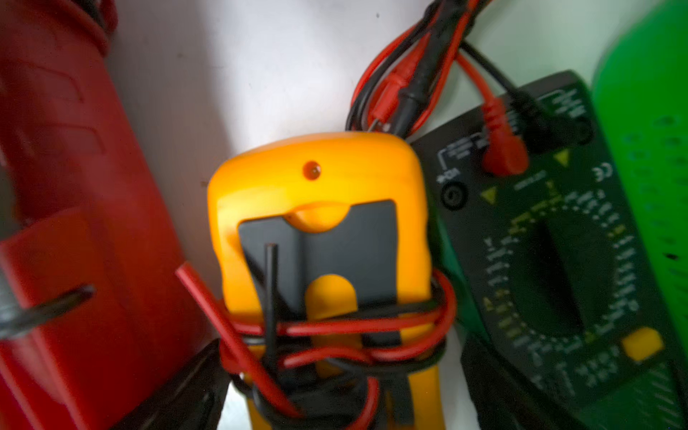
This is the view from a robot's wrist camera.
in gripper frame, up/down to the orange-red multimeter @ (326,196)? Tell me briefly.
Approximately 62 mm up.
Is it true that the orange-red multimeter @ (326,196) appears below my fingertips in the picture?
No.
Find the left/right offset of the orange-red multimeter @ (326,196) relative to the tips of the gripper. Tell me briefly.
6 mm to the left to line up with the orange-red multimeter @ (326,196).
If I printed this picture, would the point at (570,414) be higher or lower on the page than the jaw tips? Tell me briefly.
The point at (570,414) is lower in the picture.
